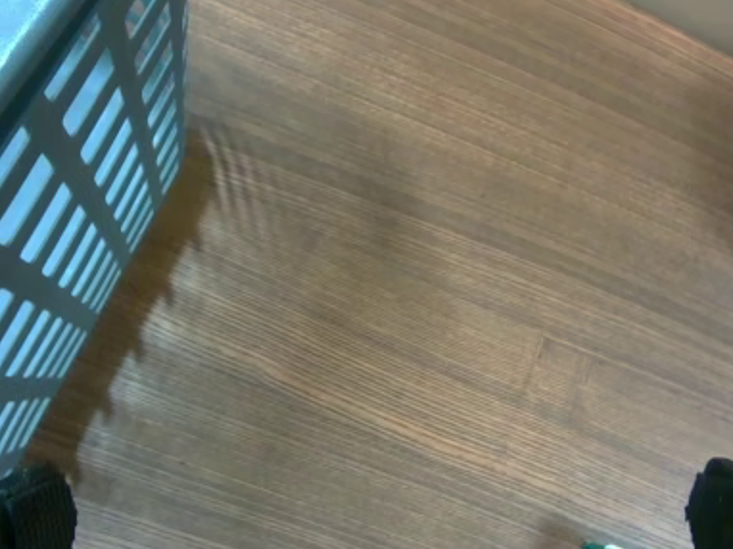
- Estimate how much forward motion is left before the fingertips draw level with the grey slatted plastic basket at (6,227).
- about 8.5 centimeters
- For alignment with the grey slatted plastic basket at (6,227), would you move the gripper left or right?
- left
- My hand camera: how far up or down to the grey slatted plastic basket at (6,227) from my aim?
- up by 1.0 centimeters
